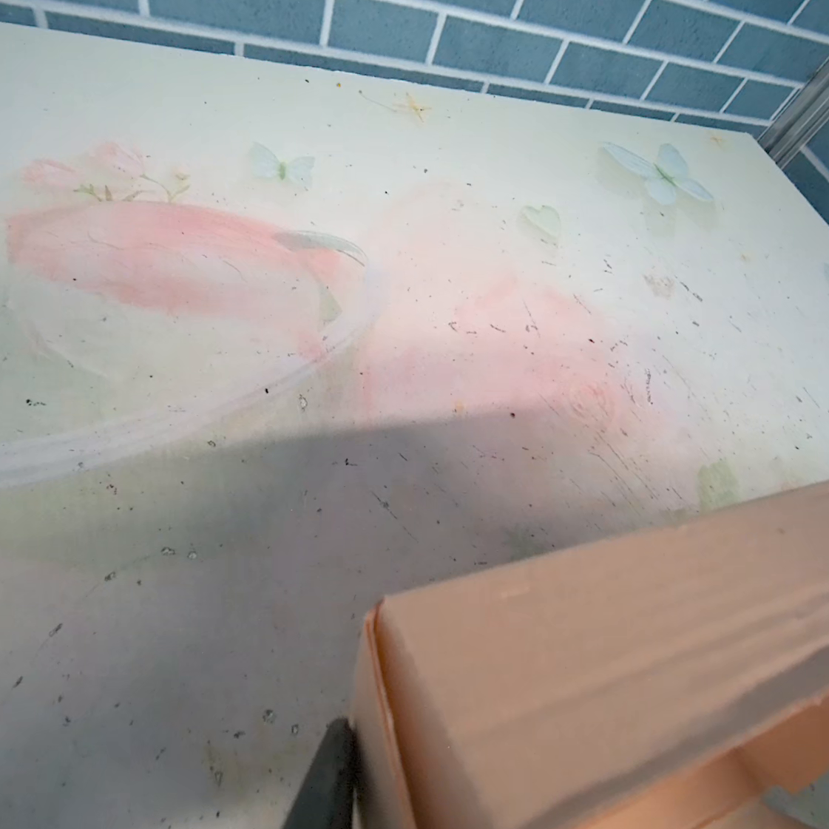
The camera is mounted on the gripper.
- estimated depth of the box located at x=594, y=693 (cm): 7.2
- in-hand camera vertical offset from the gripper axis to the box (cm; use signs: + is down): -2.4
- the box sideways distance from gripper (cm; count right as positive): 2.8
